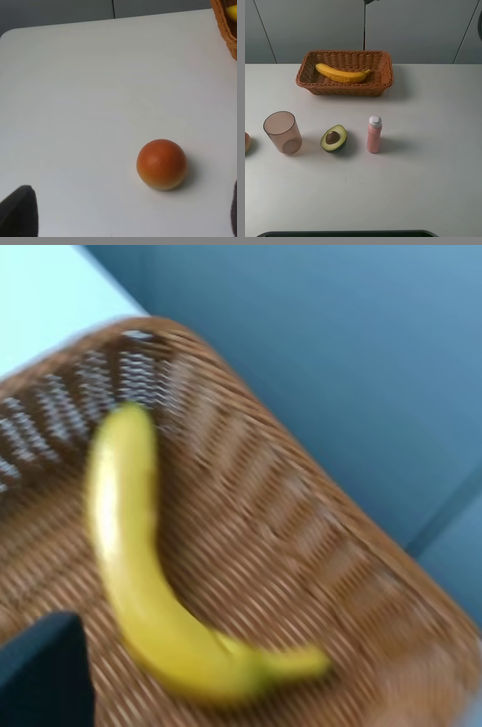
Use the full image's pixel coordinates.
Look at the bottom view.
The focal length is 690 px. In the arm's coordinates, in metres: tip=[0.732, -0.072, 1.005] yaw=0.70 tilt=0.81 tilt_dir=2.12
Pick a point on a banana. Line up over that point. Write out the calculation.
Banana: at (130, 542)
Where the gripper would land: (262, 715)
Error right in the image ≈ -0.073 m
Error up in the image ≈ 0.082 m
Image right, in the arm's axes = (cos(yaw), sin(yaw)) = (cos(0.70), sin(0.70)) = (0.765, 0.644)
Image up, in the arm's axes = (-sin(yaw), cos(yaw)) = (-0.644, 0.765)
Move = error right * image right + error up * image up = -0.073 * (0.765, 0.644) + 0.082 * (-0.644, 0.765) = (-0.109, 0.016) m
Target = tip + move = (0.732, -0.072) + (-0.109, 0.016) = (0.623, -0.056) m
Distance to move = sqrt((-0.109)^2 + 0.016^2) = 0.110 m
Lined up before the move (within 0.02 m)? 0.110 >= 0.02, so no
